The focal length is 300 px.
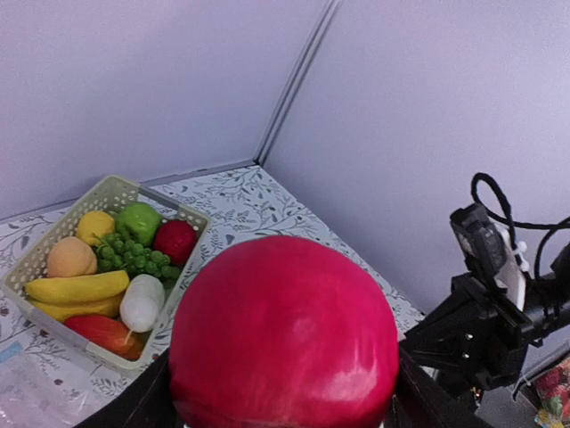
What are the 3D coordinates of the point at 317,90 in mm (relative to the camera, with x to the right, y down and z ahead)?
(96, -323, 776)

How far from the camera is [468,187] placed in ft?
1.949

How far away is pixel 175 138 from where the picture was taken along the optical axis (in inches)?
24.89

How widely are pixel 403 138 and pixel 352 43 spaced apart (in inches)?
10.89

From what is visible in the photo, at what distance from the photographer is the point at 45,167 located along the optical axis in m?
0.418

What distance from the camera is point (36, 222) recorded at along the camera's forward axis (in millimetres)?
416

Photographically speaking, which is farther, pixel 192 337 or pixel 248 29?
pixel 248 29

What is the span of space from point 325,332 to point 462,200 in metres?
0.675

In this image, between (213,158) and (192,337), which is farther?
(213,158)

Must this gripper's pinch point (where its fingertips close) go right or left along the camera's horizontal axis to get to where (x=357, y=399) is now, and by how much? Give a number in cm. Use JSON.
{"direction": "right", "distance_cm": 1.7}

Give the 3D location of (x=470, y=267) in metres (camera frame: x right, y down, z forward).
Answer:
(0.146, 0.045, 0.202)

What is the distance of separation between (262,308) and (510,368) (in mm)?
227

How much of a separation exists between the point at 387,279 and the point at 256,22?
0.708m

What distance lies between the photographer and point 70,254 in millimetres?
339

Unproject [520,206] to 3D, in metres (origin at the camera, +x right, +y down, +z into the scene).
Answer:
(0.520, -0.008, 0.522)

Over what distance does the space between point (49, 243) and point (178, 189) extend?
340 mm

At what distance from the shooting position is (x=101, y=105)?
1.440 feet

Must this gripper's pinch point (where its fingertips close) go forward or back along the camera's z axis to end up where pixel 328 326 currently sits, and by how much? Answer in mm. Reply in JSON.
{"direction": "back", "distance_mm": 27}

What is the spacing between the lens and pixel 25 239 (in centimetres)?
38.4

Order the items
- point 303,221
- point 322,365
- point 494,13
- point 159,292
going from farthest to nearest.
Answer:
point 303,221 → point 494,13 → point 159,292 → point 322,365

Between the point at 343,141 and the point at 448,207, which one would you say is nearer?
the point at 448,207

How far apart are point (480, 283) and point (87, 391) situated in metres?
0.454

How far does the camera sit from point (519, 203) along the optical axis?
1.714ft

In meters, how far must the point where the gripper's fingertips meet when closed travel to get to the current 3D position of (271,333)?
0.038

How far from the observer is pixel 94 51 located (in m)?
0.365

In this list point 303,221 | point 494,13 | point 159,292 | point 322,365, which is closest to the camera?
point 322,365

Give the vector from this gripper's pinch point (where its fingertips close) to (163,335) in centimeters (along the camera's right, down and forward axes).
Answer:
(-17.3, 13.1, 30.0)
